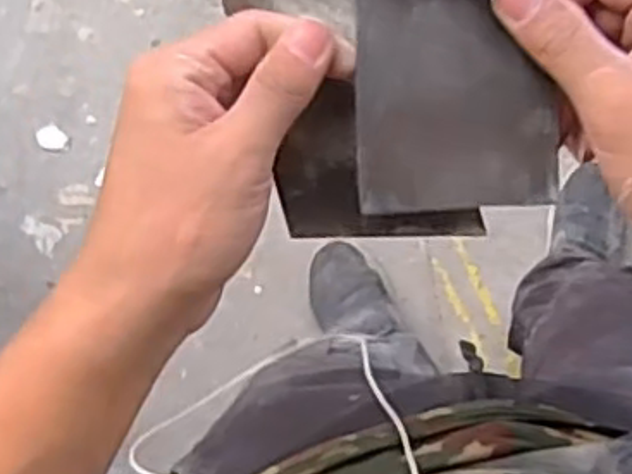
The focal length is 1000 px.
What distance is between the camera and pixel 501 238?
1362 millimetres

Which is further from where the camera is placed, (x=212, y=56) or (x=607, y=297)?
(x=607, y=297)

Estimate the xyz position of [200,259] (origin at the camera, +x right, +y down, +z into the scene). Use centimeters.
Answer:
(-3.9, 0.7, 35.3)

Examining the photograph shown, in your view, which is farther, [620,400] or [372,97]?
[620,400]

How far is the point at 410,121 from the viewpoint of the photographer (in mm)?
371

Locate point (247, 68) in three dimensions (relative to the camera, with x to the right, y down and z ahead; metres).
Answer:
(-0.025, -0.063, 0.372)

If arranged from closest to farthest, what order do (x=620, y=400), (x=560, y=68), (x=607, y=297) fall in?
(x=560, y=68) → (x=620, y=400) → (x=607, y=297)

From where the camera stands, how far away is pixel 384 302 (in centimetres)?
130.5

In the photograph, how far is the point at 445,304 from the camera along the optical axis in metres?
1.341

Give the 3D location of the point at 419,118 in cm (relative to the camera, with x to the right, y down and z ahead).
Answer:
(3.9, -4.4, 37.1)

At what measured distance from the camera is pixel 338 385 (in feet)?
2.066

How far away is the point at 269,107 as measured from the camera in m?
0.362

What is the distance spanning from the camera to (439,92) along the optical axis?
14.44 inches

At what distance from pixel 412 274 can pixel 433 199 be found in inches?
37.97

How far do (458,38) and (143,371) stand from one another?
0.168 m

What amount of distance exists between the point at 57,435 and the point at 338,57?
0.543ft

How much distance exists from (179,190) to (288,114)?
4.8 centimetres

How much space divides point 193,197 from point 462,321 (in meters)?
1.022

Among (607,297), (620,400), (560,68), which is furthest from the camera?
(607,297)

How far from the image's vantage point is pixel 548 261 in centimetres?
127.2

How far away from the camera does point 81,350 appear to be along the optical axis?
35.1 cm

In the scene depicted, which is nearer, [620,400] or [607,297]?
[620,400]

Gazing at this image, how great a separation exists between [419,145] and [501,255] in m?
1.005
